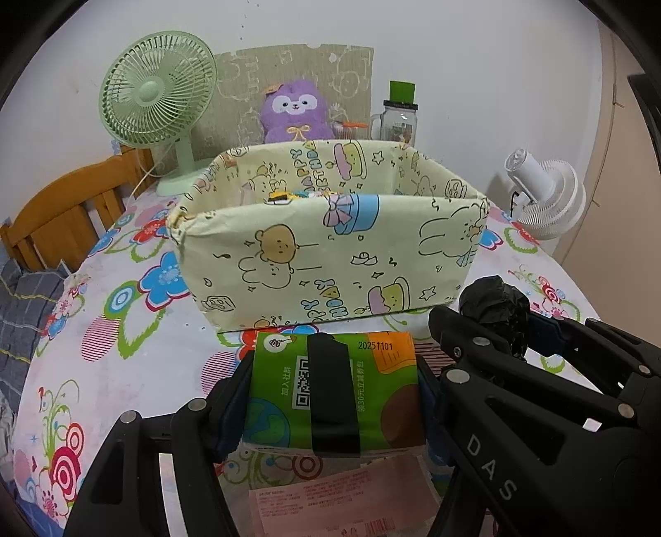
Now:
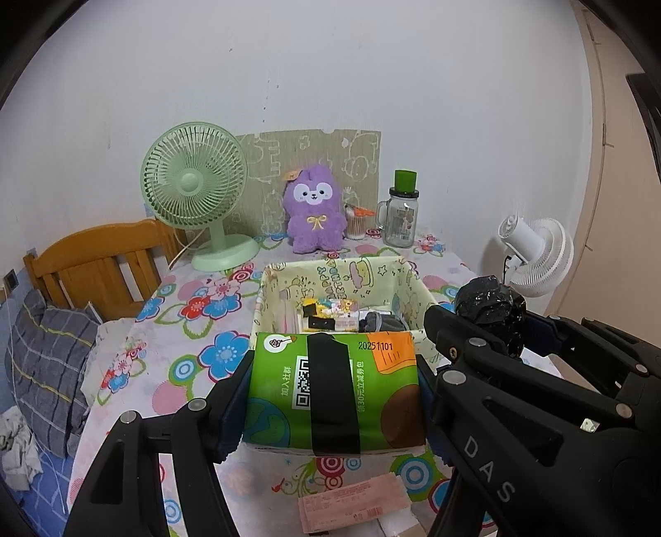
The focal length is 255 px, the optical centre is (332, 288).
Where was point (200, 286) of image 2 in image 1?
[159, 210]
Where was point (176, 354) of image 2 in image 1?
[116, 283]
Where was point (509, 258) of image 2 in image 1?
[517, 195]
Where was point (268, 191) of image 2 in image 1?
[245, 109]
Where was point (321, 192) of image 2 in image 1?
[304, 103]
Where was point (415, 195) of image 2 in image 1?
[414, 107]
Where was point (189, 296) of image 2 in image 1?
[146, 221]
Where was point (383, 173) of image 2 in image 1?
[376, 90]
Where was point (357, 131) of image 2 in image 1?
[346, 46]
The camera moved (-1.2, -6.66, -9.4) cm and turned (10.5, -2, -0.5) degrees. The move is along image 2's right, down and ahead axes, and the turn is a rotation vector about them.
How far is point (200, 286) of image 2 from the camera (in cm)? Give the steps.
In image 1: (159, 210)
Lens distortion: too large to triangulate
Depth ~ 47.1 cm
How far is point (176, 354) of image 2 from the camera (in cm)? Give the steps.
In image 1: (116, 283)
Lens distortion: too large to triangulate
Depth ~ 32.0 cm
